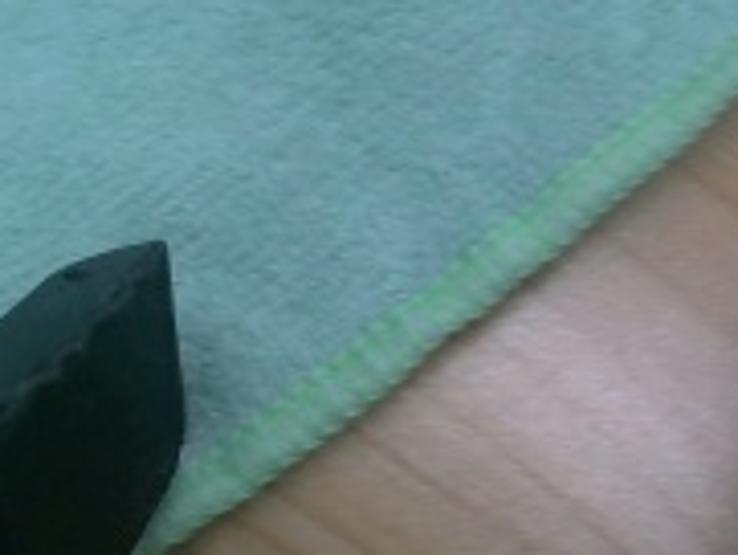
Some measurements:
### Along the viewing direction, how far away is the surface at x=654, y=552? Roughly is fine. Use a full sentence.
The depth of the surface at x=654, y=552 is 10 cm.

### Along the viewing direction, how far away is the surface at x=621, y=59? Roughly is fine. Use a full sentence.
The depth of the surface at x=621, y=59 is 10 cm.

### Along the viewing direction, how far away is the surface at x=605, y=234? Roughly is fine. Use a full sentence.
The depth of the surface at x=605, y=234 is 11 cm.

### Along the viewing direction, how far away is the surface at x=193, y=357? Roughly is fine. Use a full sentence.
The depth of the surface at x=193, y=357 is 9 cm.

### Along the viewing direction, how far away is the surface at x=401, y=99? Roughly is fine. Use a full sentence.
The depth of the surface at x=401, y=99 is 10 cm.

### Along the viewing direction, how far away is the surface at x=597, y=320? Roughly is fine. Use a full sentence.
The depth of the surface at x=597, y=320 is 11 cm.

